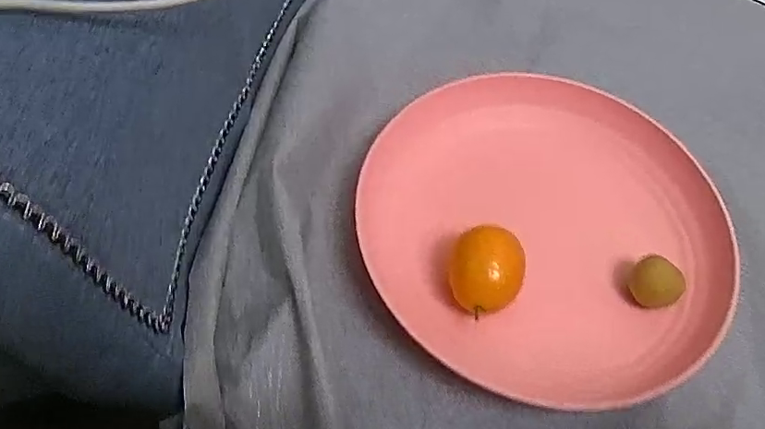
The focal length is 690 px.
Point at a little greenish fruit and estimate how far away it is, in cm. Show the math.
Position in the image: (657, 280)
Edges: (634, 264), (675, 304)
Span in pixels = √((675 - 634)² + (304 - 264)²) = 57 px
Real span ≈ 2.9 cm
Depth = focal length × real span / span in pixels = 690 × 2.9 / 57 = 35.1 cm
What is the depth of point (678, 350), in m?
0.327
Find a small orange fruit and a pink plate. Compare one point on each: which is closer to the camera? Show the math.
Small orange fruit: at (487, 268), depth ≈ 30.9 cm
Pink plate: at (547, 137), depth ≈ 37.7 cm
Depths: 30.9 < 37.7
Answer: small orange fruit
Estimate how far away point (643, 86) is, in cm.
43.1
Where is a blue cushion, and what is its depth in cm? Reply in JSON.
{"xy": [49, 83], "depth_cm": 18.9}
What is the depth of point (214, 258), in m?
0.294
